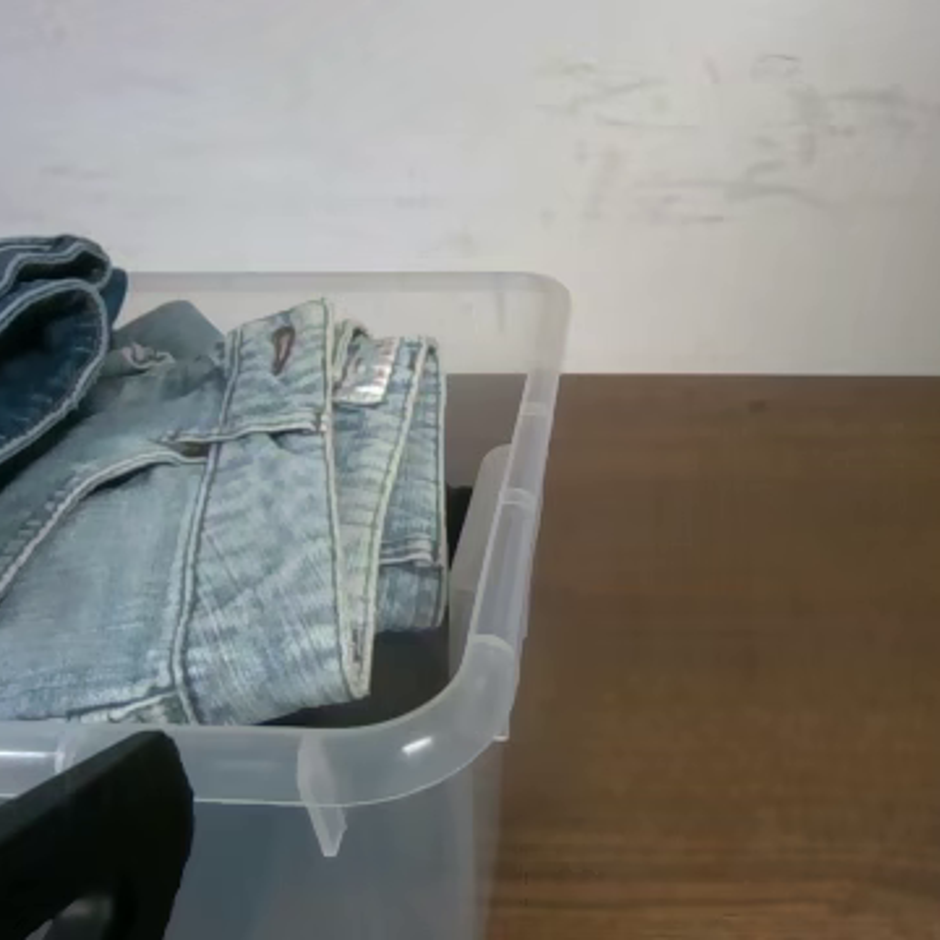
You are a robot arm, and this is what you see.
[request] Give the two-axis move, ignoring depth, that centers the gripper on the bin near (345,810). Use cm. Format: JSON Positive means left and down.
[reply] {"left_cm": 4.1, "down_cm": 4.0}
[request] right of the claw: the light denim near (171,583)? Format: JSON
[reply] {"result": false}
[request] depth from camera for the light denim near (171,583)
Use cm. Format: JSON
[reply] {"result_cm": 21.4}
